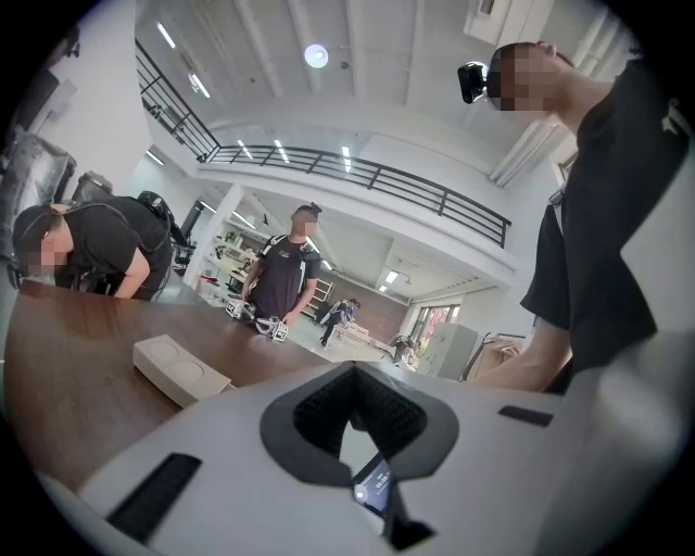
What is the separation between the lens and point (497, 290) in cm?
224.2

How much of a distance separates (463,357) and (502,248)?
2.005 metres

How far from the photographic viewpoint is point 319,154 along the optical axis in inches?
113.67

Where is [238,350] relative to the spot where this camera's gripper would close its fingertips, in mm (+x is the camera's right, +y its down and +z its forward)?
(-488, 247, 483)

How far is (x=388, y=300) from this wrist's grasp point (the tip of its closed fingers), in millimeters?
6036

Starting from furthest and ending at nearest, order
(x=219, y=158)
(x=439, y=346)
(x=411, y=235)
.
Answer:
(x=219, y=158), (x=439, y=346), (x=411, y=235)

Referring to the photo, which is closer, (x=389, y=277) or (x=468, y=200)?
(x=468, y=200)

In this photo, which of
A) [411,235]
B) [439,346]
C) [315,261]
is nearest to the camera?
[315,261]

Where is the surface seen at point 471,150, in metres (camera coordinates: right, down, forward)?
(2.729, -2.936, 2.623)

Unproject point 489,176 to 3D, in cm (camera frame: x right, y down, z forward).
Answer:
(304.4, -228.9, 261.7)

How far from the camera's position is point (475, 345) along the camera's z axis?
225.8 centimetres

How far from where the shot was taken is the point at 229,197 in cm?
270.4

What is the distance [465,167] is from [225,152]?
20.689 feet

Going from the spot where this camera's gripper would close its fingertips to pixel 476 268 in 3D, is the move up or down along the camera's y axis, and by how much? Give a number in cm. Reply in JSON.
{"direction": "up", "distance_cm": 22.6}

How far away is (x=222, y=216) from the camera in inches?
103.92

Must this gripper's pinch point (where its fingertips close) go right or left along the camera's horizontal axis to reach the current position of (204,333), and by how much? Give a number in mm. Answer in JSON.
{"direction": "left", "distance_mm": 625}

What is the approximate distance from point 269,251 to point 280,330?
638mm

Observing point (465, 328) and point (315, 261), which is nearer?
point (315, 261)

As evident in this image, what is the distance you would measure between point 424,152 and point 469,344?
12.895 ft

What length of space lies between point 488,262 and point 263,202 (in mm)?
5268

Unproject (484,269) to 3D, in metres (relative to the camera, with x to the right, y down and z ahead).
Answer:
(2.014, -0.157, 2.072)

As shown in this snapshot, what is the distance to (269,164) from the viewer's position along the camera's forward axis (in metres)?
2.989

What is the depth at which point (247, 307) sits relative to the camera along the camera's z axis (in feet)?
2.979

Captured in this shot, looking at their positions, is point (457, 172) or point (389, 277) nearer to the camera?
point (457, 172)

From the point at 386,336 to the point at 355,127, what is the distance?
649.4cm

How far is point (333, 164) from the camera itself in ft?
9.432

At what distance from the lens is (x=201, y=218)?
529.5 centimetres
